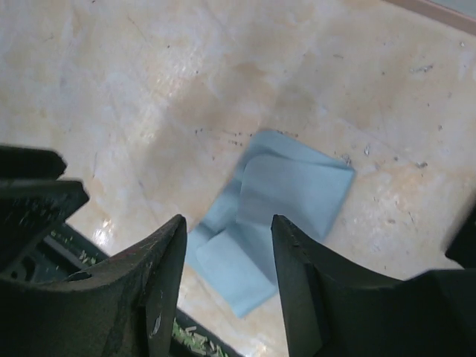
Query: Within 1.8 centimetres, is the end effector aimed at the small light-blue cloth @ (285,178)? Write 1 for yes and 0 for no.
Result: 0
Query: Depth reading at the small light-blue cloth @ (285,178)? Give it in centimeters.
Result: 18.9
